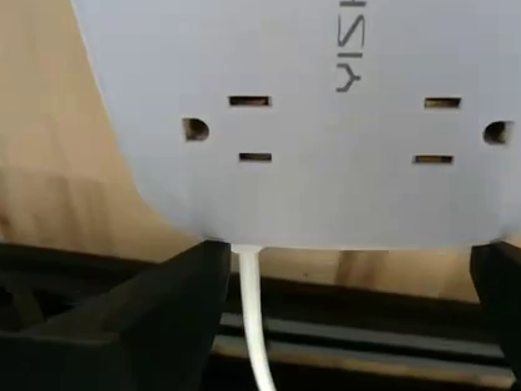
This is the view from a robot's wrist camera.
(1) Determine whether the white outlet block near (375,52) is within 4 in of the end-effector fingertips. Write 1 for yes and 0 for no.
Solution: 1
